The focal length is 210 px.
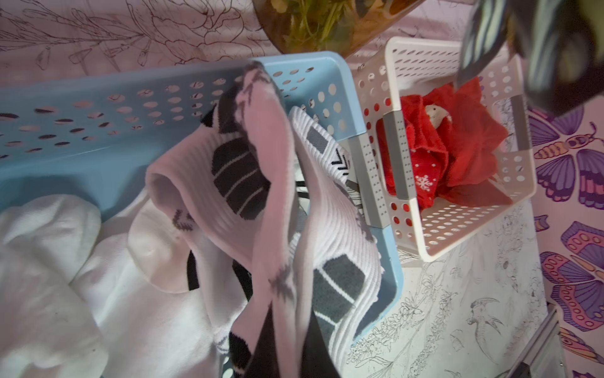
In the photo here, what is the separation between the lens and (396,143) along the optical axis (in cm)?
19.9

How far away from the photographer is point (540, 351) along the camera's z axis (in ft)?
1.649

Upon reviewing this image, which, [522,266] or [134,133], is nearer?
[134,133]

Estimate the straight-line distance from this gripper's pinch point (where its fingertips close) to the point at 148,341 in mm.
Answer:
113

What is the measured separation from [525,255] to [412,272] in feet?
1.309

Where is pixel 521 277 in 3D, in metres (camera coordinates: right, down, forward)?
(0.525, 0.195, 0.482)

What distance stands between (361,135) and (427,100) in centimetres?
19.9

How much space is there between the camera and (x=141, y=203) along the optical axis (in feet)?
0.535

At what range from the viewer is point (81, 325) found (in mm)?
120

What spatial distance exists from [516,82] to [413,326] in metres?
0.379

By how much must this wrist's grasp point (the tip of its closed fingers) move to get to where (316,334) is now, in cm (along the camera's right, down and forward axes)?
(0.8, -0.5, -2.6)

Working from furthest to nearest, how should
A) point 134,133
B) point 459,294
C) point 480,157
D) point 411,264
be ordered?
point 459,294 → point 411,264 → point 480,157 → point 134,133

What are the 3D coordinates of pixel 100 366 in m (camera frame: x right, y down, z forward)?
(-0.109, 0.097, 0.120)

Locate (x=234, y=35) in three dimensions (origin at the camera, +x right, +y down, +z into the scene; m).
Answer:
(-0.059, -0.143, 0.217)

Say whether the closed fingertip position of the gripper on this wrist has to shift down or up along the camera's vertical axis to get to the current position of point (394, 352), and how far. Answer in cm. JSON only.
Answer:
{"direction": "down", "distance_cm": 17.3}

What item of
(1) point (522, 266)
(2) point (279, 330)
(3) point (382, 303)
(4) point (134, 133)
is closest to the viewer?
(2) point (279, 330)

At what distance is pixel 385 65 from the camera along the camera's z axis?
193 millimetres

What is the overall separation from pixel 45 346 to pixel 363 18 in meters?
0.289

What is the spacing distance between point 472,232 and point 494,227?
289 mm

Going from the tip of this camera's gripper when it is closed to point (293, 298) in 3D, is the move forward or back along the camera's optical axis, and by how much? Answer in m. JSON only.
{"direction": "back", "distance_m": 0.024}

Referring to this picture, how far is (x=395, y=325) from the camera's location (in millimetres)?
305

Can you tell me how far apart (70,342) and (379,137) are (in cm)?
26.5

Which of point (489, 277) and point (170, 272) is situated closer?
point (170, 272)

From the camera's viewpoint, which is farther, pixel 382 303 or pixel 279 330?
pixel 382 303

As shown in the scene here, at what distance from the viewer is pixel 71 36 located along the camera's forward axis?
0.163m

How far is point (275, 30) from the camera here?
22.3 centimetres

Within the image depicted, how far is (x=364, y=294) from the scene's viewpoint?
0.378ft
